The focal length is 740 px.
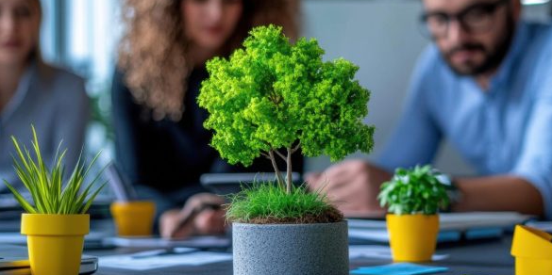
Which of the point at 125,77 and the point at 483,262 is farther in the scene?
the point at 125,77

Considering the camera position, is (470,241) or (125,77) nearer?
(470,241)

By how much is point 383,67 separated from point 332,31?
28 centimetres

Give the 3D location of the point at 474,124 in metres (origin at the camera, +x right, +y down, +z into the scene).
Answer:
(0.73, -0.05, 2.73)

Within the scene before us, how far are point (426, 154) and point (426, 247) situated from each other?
178cm

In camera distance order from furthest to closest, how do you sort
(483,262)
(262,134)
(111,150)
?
1. (111,150)
2. (483,262)
3. (262,134)

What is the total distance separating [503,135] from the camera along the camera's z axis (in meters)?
2.65

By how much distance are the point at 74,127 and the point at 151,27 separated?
1.71ft

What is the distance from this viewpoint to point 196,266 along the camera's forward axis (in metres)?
1.17

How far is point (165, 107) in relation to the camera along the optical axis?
252 centimetres

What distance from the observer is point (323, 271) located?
94 centimetres

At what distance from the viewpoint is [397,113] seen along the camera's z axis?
3.32 metres

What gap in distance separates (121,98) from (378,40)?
131cm

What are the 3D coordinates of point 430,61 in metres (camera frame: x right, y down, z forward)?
(0.61, -0.30, 2.93)

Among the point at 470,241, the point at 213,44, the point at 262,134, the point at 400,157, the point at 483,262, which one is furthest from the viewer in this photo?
the point at 400,157

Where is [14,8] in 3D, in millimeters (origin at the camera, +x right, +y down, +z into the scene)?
(-945, -466, 2682)

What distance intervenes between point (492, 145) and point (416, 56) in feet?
2.60

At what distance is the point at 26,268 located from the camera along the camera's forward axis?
983mm

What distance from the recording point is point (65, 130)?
108 inches

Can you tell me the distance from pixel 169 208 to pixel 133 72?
0.56m

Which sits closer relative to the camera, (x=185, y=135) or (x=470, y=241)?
(x=470, y=241)

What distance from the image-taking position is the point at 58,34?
5348 mm

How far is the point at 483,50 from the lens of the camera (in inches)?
100
